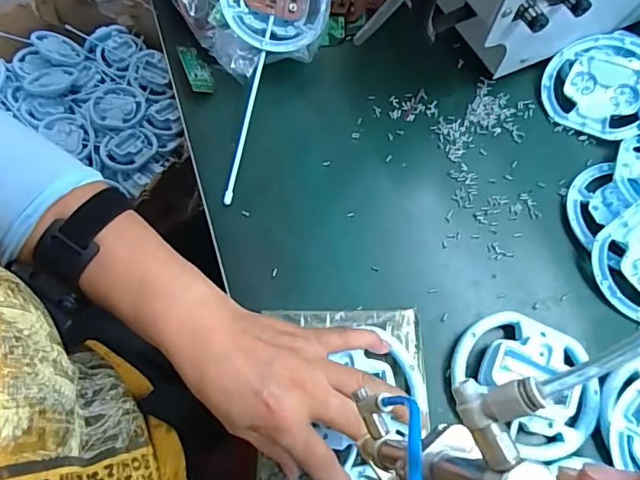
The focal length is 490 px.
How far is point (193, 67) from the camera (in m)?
0.504
